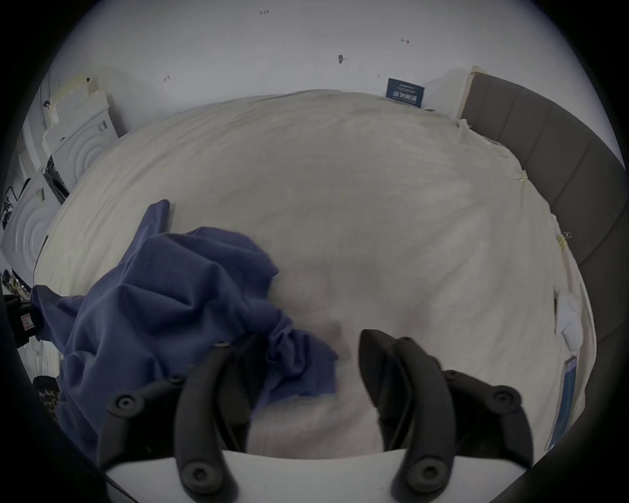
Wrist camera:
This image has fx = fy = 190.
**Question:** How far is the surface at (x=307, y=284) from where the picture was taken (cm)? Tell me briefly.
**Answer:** Along the camera's viewing axis, the surface at (x=307, y=284) is 14.2 centimeters out.

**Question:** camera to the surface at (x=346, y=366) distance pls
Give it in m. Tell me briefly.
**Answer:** The camera sees the surface at (x=346, y=366) at a depth of 0.110 meters.

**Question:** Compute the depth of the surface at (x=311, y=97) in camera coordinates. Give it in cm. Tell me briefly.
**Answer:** In this image, the depth of the surface at (x=311, y=97) is roughly 49.4 centimeters.

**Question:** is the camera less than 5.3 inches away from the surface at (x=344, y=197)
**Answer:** No

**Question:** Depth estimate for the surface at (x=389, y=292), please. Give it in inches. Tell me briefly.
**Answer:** In this image, the depth of the surface at (x=389, y=292) is roughly 5.4 inches.

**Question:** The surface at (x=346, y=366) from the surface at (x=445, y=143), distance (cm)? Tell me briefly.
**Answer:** The straight-line distance between the surface at (x=346, y=366) and the surface at (x=445, y=143) is 45.4 centimeters.

